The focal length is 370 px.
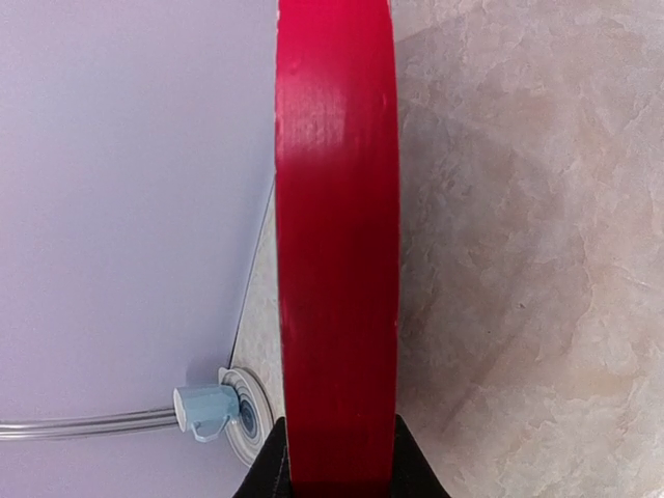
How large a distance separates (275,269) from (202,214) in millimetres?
144

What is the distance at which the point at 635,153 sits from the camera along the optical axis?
18.0cm

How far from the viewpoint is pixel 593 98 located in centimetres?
20.1

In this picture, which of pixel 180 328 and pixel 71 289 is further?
pixel 180 328

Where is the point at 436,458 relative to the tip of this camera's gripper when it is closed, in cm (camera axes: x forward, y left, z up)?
(20.9, -9.8, -14.9)

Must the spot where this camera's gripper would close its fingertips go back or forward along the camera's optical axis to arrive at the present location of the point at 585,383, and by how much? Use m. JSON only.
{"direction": "forward", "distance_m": 0.110}

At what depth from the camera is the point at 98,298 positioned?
50.2 cm

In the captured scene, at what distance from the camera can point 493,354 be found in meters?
0.268

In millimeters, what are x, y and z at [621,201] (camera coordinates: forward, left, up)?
(190, -193, 32)

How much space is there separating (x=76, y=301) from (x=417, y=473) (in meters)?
0.599

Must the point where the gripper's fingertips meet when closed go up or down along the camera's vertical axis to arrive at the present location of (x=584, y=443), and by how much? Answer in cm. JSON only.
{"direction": "down", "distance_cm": 9.1}

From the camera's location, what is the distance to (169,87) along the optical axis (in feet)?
1.401

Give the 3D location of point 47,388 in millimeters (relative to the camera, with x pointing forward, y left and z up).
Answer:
(502, 531, -258)

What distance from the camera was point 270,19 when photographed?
1.474ft

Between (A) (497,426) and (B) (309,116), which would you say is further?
(A) (497,426)

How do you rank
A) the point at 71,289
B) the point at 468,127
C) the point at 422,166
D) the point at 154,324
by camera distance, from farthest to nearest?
the point at 154,324 → the point at 71,289 → the point at 422,166 → the point at 468,127

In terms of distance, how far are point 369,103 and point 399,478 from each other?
0.072 m

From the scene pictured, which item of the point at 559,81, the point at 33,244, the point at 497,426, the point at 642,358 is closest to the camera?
the point at 642,358

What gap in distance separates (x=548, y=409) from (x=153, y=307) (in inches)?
22.90

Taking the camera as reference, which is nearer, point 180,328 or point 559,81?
point 559,81

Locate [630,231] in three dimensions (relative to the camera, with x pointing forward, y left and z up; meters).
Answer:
(0.186, -0.196, 0.012)

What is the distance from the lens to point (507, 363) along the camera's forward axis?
0.844ft

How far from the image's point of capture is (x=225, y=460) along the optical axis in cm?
65.6

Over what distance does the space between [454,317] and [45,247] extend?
540 mm

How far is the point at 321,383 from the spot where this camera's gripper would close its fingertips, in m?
0.039

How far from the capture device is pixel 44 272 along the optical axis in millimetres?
431
